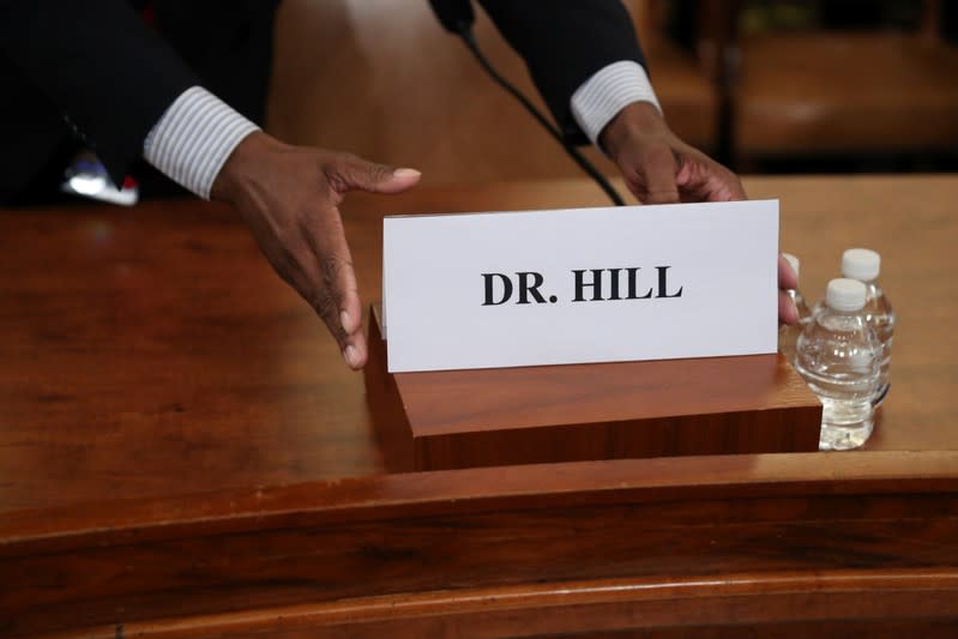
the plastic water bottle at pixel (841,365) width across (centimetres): 5.8
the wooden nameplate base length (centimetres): 29.3
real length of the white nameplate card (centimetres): 26.1
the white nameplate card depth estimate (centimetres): 114.1
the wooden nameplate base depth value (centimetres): 112.1
